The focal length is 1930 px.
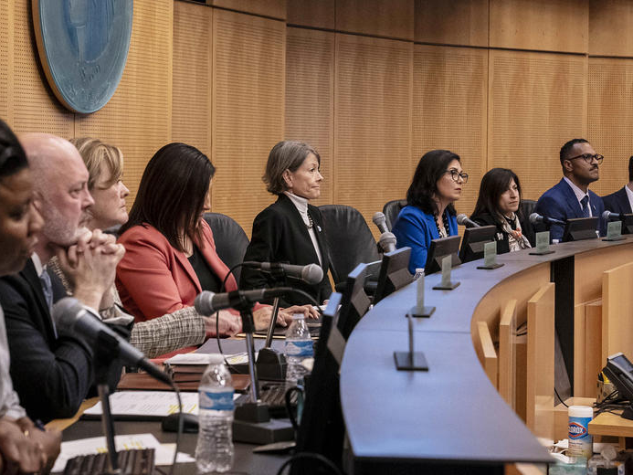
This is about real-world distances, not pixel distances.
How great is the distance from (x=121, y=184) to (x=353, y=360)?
3.01 m

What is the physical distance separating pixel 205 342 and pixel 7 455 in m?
3.19

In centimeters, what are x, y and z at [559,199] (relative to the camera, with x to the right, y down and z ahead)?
(168, -26, 1336)

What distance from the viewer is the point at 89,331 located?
10.2 ft

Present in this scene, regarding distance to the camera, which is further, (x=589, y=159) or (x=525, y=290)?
(x=589, y=159)

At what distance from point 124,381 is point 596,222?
6388mm

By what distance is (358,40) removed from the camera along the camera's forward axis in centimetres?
1580

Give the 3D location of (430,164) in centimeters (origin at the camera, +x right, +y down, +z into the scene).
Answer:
(62, -40, 1056)

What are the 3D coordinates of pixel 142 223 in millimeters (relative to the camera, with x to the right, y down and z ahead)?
(-622, -51, 6926)

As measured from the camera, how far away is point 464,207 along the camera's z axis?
1729 cm

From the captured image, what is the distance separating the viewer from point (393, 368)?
318cm

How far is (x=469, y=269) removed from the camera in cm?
726

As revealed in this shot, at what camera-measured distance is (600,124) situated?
18.7 meters

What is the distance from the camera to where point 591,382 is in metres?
8.70

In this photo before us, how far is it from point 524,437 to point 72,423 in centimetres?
211

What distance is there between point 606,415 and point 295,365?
256 cm

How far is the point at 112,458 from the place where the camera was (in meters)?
3.07

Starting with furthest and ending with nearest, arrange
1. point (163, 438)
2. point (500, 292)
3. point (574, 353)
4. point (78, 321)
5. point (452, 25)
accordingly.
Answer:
point (452, 25), point (574, 353), point (500, 292), point (163, 438), point (78, 321)

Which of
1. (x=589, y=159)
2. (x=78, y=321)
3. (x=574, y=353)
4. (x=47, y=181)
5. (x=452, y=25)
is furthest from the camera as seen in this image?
(x=452, y=25)

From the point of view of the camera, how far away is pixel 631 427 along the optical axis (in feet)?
23.0

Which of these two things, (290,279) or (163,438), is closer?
(163,438)

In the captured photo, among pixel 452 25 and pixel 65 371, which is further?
pixel 452 25

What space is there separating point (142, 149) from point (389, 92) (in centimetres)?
572
